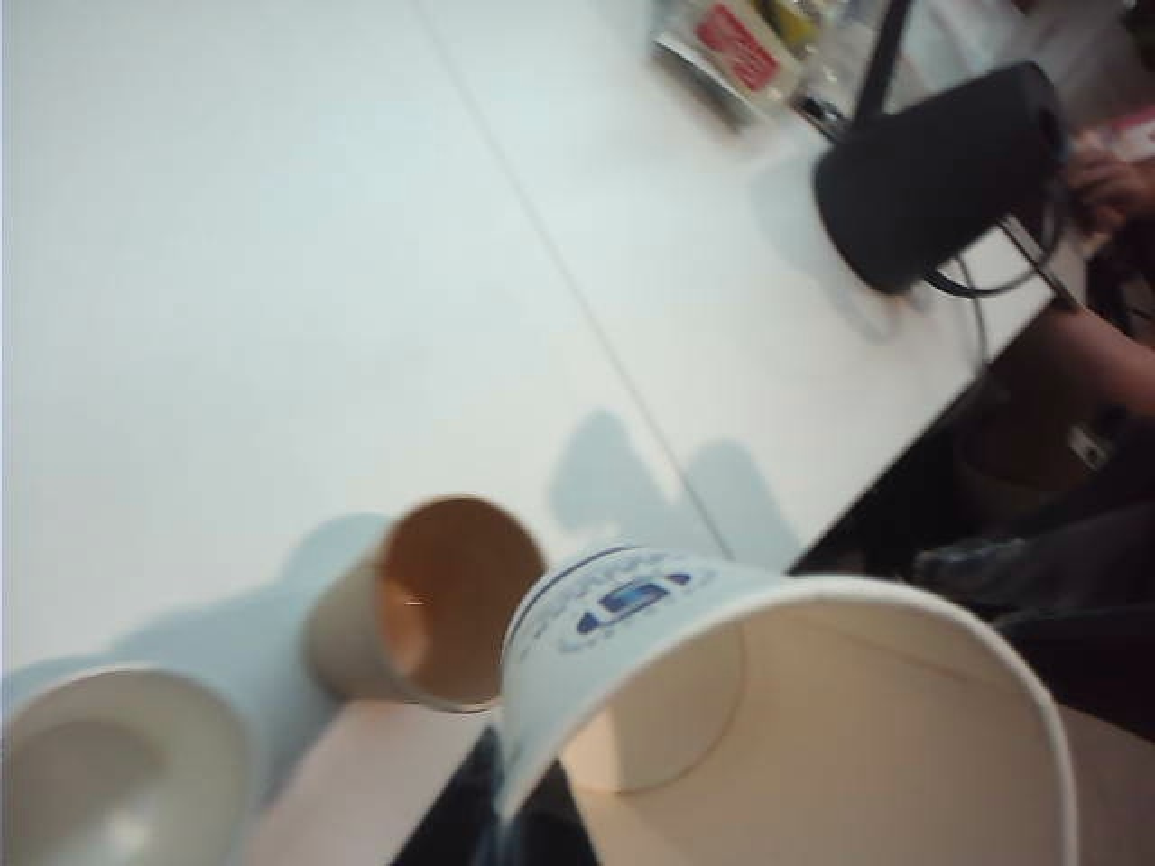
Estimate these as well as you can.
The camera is thirty-five centimetres above the work surface.
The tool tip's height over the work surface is twenty-six centimetres.
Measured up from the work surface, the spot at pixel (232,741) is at seven centimetres.
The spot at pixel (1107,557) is twenty-five centimetres above the work surface.
